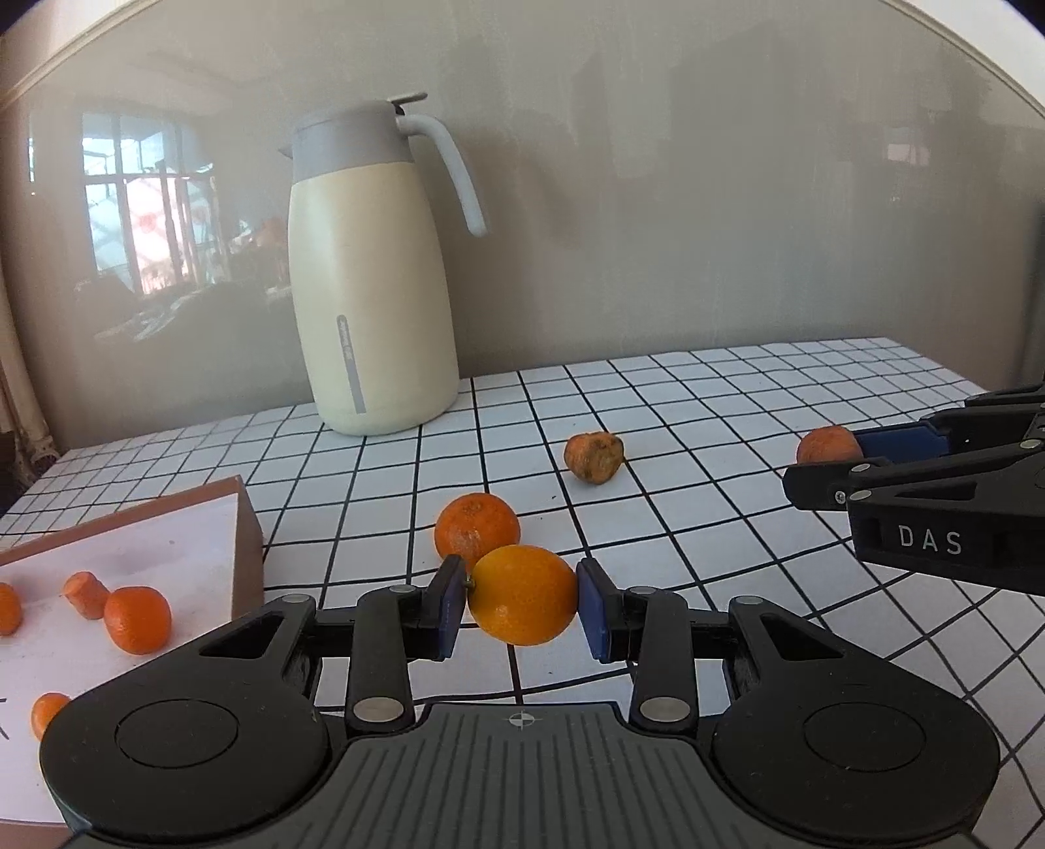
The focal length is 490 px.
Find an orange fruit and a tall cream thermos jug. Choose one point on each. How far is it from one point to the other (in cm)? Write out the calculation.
Orange fruit: pixel (524, 588), depth ≈ 13.3 cm
Tall cream thermos jug: pixel (368, 278), depth ≈ 33.3 cm
Gap in the image plane ≈ 20.1 cm
Depth gap = 33.3 - 13.3 = 20.0 cm
Total distance = √(gap in the image plane² + depth gap²) = √(20.1² + 20.0²) = 28.4 cm
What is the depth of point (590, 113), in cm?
40.7
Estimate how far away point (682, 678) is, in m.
0.068
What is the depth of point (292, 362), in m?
0.486
